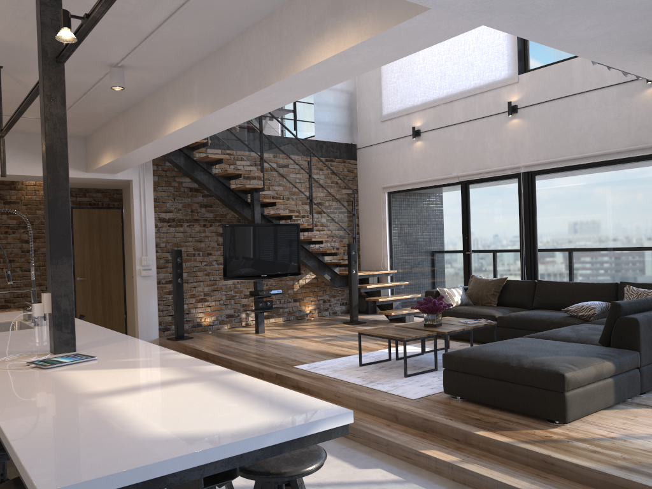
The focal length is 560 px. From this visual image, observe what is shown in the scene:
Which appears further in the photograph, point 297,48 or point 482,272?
point 482,272

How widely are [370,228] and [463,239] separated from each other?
6.53 feet

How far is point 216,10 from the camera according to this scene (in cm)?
350

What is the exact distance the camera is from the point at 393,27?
2.71 m

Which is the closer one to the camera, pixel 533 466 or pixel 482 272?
pixel 533 466

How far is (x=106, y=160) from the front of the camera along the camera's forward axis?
652cm

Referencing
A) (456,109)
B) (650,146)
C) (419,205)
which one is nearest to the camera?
(650,146)

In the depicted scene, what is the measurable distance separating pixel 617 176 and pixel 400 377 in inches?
143

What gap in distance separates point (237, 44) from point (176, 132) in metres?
1.27

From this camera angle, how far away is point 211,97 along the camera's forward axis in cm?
429

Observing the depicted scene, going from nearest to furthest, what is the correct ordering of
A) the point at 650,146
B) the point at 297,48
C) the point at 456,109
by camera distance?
the point at 297,48 → the point at 650,146 → the point at 456,109

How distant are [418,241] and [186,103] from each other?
5.10 meters

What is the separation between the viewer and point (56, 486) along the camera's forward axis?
117cm

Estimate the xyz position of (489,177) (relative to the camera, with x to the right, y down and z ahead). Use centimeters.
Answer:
(225, -105, 778)

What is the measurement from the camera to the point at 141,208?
7.63 m

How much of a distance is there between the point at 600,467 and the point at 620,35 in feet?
6.86

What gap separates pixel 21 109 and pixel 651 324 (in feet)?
15.2

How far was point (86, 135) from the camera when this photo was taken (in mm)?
7087

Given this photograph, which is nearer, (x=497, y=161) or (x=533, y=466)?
(x=533, y=466)

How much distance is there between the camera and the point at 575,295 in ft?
20.4

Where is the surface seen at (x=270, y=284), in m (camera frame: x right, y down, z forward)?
(-0.86, 0.49, 8.84)

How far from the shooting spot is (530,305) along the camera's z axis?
21.9ft

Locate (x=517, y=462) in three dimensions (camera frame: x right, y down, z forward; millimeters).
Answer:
(1099, 1199, 3233)
